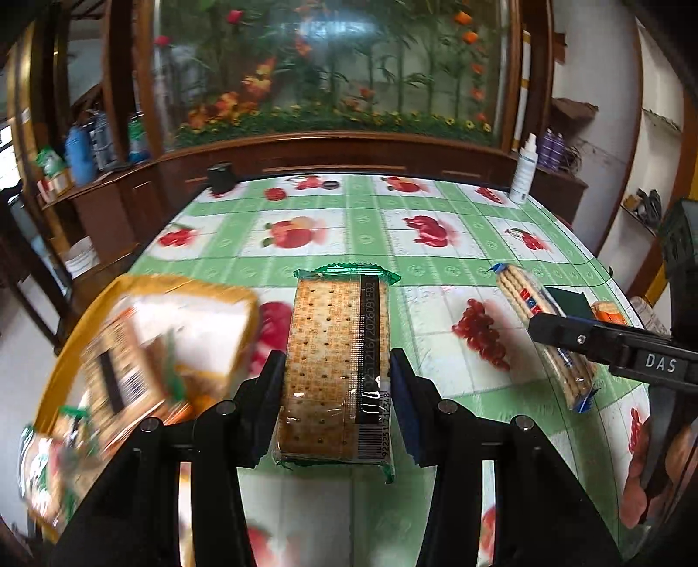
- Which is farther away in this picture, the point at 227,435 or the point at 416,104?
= point at 416,104
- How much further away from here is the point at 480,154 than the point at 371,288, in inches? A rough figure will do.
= 38
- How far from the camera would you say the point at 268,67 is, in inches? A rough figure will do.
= 34
